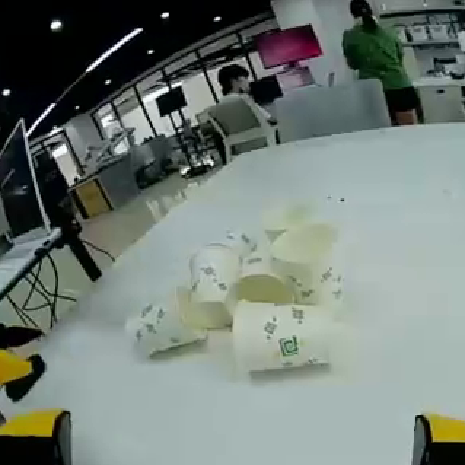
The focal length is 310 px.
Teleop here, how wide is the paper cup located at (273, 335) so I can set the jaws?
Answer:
5.5 cm
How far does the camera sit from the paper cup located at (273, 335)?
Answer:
25.8 cm
